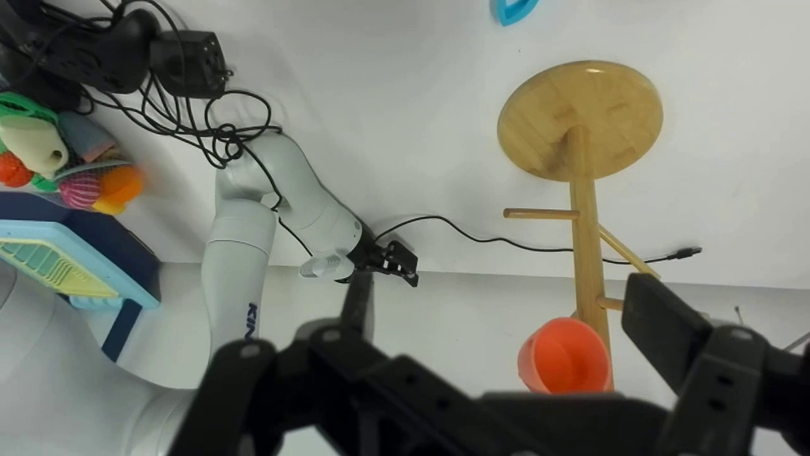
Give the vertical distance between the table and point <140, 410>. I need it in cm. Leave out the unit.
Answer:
32.8
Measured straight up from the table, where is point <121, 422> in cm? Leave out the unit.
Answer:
34.1
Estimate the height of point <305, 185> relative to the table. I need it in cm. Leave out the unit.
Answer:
3.5
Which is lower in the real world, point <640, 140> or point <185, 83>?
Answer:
point <640, 140>
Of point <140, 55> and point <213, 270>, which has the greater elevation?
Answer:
point <213, 270>
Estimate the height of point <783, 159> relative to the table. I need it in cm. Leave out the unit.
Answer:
0.0
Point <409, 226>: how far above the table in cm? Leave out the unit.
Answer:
0.0
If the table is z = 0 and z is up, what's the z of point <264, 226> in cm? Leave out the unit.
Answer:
12.0
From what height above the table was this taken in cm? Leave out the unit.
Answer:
40.2
